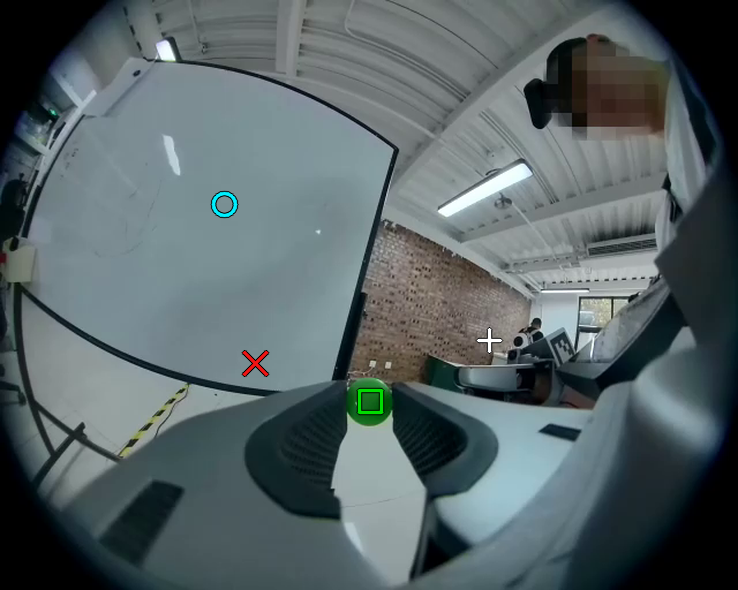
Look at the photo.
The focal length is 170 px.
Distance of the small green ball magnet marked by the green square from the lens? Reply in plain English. The distance from the camera to the small green ball magnet marked by the green square is 0.10m.
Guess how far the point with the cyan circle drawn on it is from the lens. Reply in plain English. The point with the cyan circle drawn on it lies at roughly 0.35m from the camera.
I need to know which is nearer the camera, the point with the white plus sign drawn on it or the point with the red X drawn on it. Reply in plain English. In the depth comparison of the point with the white plus sign drawn on it and the point with the red X drawn on it, the closer one is the point with the red X drawn on it.
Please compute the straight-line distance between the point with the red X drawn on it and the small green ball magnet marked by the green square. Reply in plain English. The point with the red X drawn on it and the small green ball magnet marked by the green square sit about 0.46m from each other.
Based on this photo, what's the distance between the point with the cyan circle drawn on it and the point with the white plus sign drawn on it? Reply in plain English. The segment joining the point with the cyan circle drawn on it and the point with the white plus sign drawn on it has a length of 5.38m.
